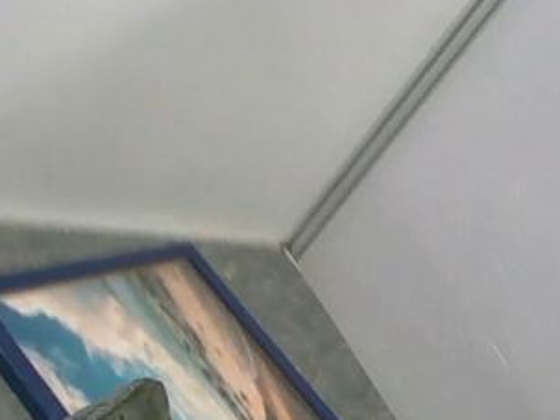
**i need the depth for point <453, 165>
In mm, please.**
1094

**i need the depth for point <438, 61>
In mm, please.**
1109

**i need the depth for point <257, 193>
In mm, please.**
1164

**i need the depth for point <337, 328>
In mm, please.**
1163

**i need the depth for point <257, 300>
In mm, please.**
1105

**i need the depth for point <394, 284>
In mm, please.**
1138

